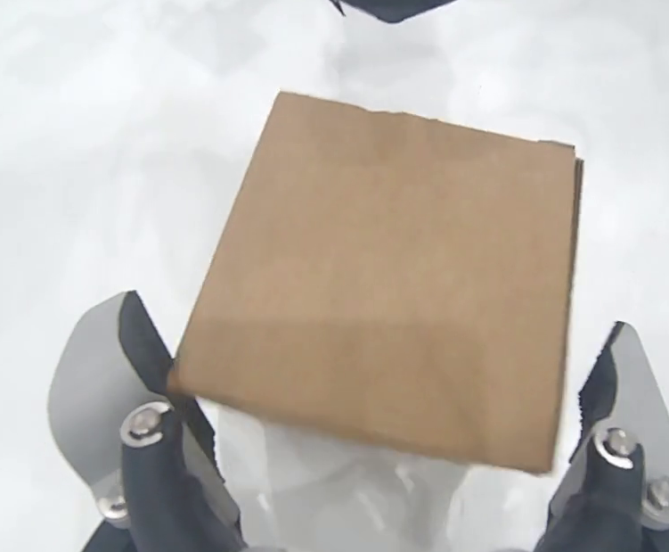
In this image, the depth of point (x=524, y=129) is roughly 8.4 inches.
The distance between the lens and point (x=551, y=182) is 3.9 inches.
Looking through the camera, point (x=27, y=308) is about 7.4 inches away.
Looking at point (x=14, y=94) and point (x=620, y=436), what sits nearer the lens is point (x=620, y=436).
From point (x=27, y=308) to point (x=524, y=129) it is 9.5 inches.
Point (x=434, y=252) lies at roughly 3.6 inches from the camera.
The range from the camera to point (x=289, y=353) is 3.4 inches.
